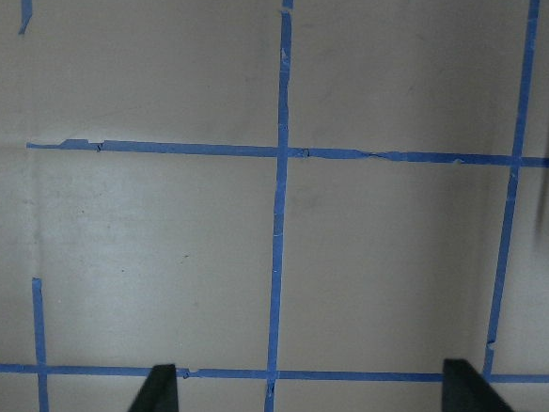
For this image, determine the depth of the point at (14, 206). Tell me briefly. -> 438 mm, roughly.
The point at (544, 109) to the point at (14, 206), how far? Tell me briefly. -> About 541 mm apart.
What's the camera's distance to the point at (392, 407)? Tell me briefly. -> Looks like 485 mm.
the camera and the point at (276, 377) more than 200 mm apart? Reply YES or NO. -> YES
How far does the point at (104, 390) sit from the point at (384, 402)? Tell me briefly. -> Roughly 307 mm in a straight line.
What distance is the point at (104, 390) from the camera at? Tell me briefly. -> 471 mm, roughly.
